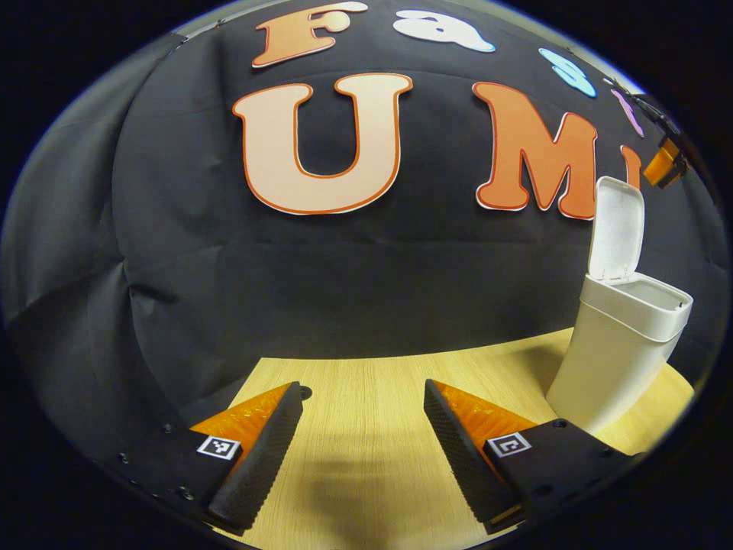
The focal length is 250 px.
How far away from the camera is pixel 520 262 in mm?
452

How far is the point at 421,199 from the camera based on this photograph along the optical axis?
0.40 metres

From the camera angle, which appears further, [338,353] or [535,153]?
[338,353]

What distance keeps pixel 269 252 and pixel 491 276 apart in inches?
17.29

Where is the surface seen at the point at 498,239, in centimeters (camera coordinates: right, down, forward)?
(25.8, -7.9, 42.6)

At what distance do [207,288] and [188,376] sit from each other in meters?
0.24

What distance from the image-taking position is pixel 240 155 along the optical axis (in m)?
0.36

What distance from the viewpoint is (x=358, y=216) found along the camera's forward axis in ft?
1.36

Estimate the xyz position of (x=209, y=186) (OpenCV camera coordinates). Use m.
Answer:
(-0.298, -0.196, 0.369)

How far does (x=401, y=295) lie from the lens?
0.47 metres

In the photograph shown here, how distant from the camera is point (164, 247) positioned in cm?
37.8

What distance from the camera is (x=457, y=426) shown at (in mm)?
80

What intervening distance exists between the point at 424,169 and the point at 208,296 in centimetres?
50.5

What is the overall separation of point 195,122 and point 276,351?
0.60 metres

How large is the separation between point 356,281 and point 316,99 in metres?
0.40

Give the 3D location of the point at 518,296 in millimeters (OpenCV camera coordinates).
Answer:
(352, 53, 485)

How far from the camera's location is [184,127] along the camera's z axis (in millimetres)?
308

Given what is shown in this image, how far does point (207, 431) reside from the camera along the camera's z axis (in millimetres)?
65

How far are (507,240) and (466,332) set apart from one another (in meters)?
0.25
